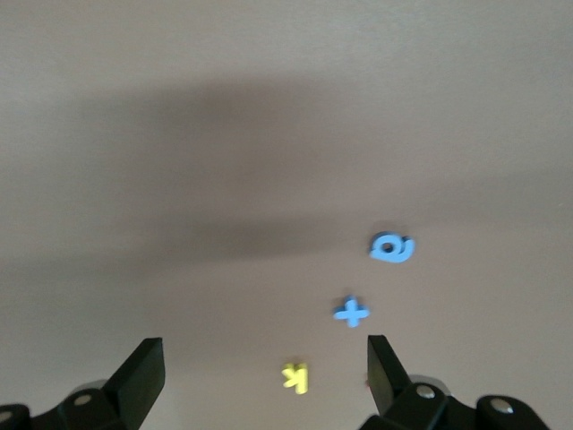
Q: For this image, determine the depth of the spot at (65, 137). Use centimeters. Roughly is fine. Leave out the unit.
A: 26
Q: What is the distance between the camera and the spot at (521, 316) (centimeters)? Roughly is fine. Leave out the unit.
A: 32
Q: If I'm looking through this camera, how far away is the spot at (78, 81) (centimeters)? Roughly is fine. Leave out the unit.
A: 24
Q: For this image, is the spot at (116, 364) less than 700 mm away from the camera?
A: yes
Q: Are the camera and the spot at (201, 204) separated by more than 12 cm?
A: yes
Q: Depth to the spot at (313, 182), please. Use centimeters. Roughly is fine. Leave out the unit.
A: 27
